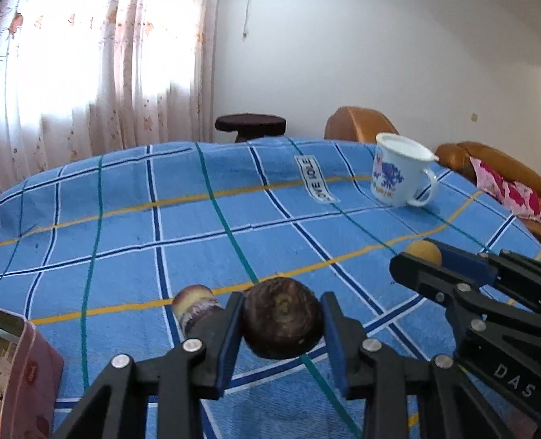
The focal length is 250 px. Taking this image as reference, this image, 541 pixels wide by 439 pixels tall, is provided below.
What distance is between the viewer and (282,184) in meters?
0.35

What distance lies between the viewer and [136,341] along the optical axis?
0.467 ft

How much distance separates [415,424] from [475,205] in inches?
13.98

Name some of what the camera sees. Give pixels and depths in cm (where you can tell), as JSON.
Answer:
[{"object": "dark brown fruit", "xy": [282, 317], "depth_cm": 9.9}, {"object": "pink box", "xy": [29, 384]}, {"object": "blue checked cloth", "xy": [129, 243], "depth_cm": 23.4}, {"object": "white mug", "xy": [399, 175], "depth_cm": 32.3}]

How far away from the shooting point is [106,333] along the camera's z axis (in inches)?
5.59

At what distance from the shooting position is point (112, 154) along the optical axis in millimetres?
311

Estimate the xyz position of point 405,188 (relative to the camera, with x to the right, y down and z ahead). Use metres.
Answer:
(0.204, -0.050, 0.332)

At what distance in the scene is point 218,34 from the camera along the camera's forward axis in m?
1.91

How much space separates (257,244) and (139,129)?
149.5 cm

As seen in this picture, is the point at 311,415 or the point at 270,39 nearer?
the point at 311,415

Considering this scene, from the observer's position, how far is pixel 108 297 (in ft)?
0.56

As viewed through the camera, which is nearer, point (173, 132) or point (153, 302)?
point (153, 302)

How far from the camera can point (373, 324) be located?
0.17m

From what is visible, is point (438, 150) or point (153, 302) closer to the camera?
point (153, 302)

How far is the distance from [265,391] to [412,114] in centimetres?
267.8

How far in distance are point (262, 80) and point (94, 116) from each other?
1.67 metres

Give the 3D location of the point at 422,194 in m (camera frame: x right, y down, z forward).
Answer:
(0.239, -0.044, 0.332)

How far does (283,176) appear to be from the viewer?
35.7 cm
